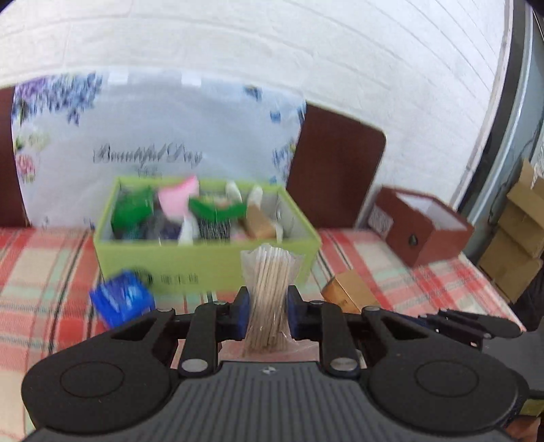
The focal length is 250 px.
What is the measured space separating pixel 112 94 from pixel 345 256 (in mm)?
481

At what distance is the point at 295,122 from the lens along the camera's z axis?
0.389 meters

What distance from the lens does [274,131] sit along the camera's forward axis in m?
0.386

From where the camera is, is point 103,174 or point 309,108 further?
point 309,108

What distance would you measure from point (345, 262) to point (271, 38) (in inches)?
16.14

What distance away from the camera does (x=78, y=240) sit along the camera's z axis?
0.326 meters

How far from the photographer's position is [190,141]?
13.79 inches

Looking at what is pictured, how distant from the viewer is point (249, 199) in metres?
0.427

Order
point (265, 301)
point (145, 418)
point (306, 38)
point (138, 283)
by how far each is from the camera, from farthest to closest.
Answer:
point (306, 38) → point (138, 283) → point (265, 301) → point (145, 418)

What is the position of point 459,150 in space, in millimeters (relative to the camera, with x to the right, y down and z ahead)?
(615, -258, 610)

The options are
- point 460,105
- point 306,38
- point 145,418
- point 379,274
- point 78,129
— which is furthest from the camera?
point 460,105

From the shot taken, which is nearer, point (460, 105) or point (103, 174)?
point (103, 174)

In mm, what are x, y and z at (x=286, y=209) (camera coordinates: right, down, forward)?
(29, -34, 419)

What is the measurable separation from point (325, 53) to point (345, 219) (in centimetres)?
35.8

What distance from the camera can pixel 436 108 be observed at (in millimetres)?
486

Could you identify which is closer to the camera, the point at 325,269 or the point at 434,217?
the point at 325,269

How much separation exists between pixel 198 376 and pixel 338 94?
0.475 m

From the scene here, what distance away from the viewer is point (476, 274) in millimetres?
559

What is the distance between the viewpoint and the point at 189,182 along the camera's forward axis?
0.368 metres

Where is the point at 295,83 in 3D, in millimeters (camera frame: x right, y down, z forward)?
(46, -245, 370)

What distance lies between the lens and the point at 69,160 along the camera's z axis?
0.941 feet

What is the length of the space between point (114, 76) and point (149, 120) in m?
0.090

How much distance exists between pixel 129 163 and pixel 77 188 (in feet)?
0.343
